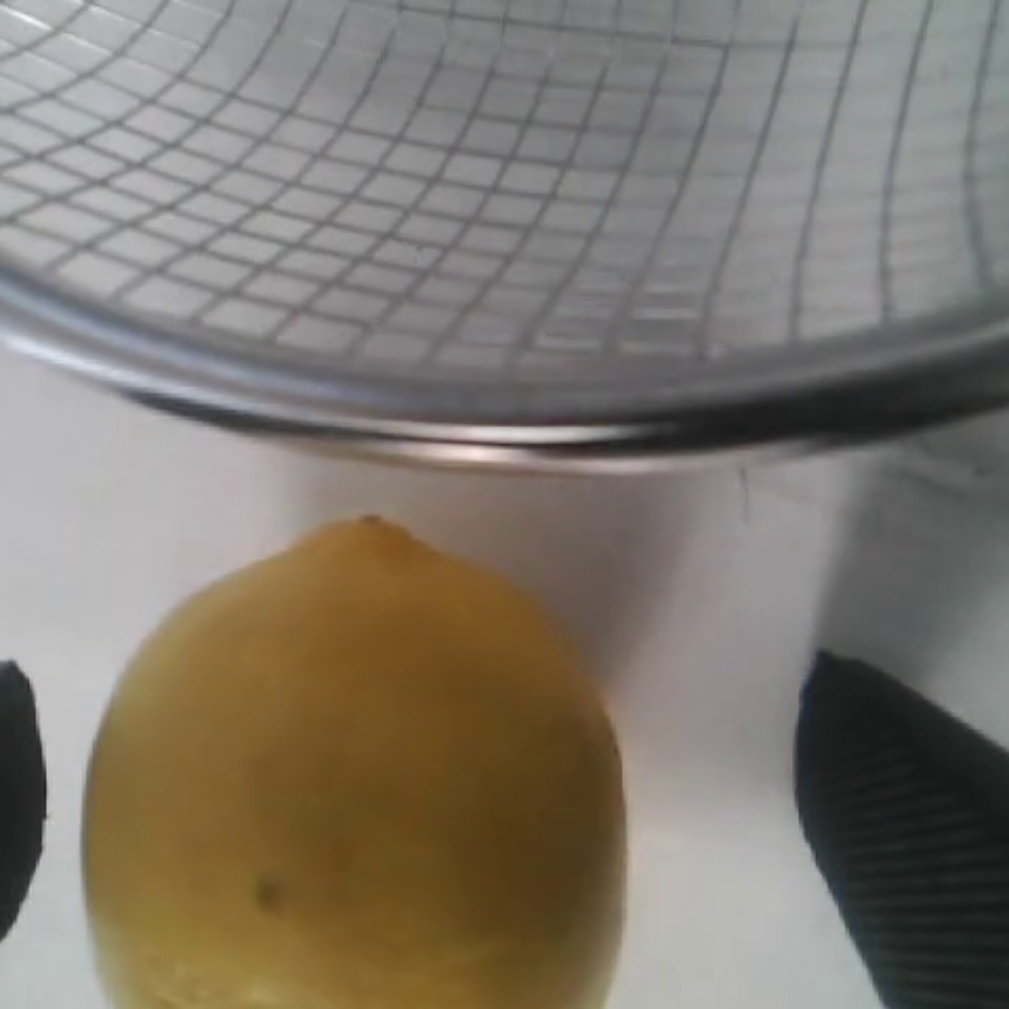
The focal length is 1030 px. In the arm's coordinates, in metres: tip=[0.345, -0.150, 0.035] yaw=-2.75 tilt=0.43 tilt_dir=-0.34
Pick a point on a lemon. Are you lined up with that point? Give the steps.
Lemon: pixel (354, 780)
Going straight down, the gripper lands at: (423, 733)
Gap right in the image ≈ 0.003 m
Gap up in the image ≈ 0.005 m, after correcting for the viewing angle (in raw pixels, the point is below the landing spot)
Image right, in the arm's axes = (cos(yaw), sin(yaw)) = (cos(-2.75), sin(-2.75)) = (-0.924, -0.382)
Image up, in the arm's axes = (-sin(yaw), cos(yaw)) = (0.382, -0.924)
Move = gap right × image right + gap up × image up = 0.003 × (-0.924, -0.382) + 0.005 × (0.382, -0.924) = (-0.001, -0.006) m
New position = tip + move = (0.345, -0.150) + (-0.001, -0.006) = (0.344, -0.156) m
Length of the move = √((-0.001)² + (-0.006)²) = 0.006 m
Lined up (within 0.02 m)? 0.006 < 0.02, so yes
